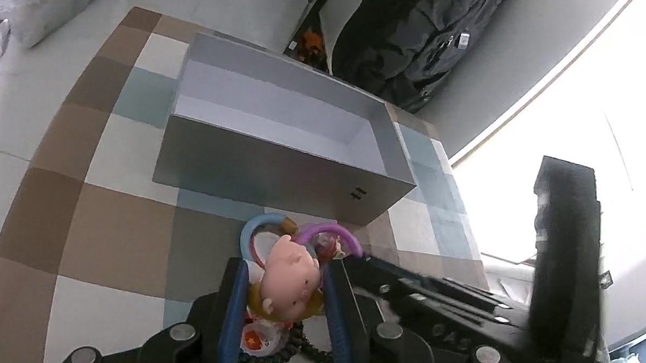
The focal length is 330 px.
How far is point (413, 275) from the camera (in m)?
0.194
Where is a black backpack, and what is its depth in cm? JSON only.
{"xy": [410, 30], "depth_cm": 50.5}
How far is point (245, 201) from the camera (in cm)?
23.4
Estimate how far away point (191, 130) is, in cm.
17.4
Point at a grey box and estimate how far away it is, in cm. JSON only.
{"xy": [235, 98], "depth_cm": 27.4}
